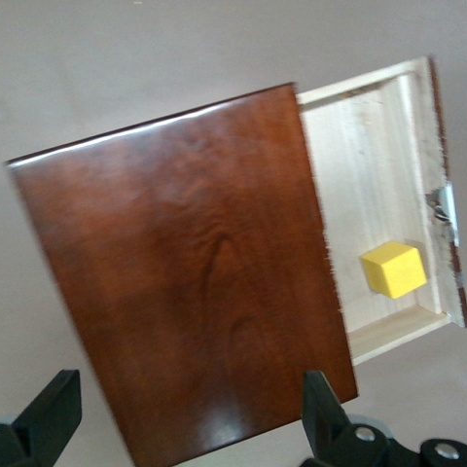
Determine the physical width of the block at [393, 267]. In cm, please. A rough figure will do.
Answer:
approx. 7 cm
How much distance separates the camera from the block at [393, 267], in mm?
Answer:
approx. 449 mm
